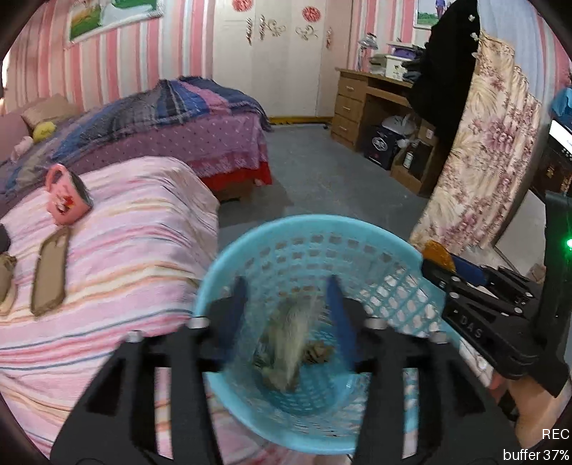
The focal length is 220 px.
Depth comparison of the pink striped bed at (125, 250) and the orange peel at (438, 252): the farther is the pink striped bed.
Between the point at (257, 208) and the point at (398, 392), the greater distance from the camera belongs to the point at (257, 208).
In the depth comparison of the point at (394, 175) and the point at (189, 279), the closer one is the point at (189, 279).
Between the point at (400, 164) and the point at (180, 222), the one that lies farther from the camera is the point at (400, 164).
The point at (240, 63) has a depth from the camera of 1682 millimeters.
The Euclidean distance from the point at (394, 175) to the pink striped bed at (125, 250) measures 1705 millimeters.
